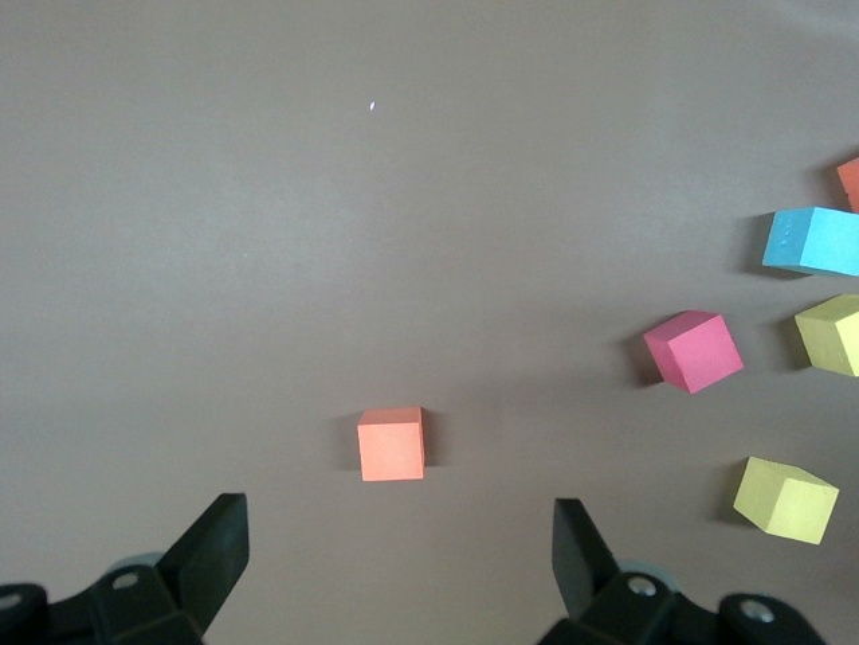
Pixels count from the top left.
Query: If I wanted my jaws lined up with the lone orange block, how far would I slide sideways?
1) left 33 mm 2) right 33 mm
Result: 1) left 33 mm
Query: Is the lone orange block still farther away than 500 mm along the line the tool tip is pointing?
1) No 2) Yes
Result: 1) No
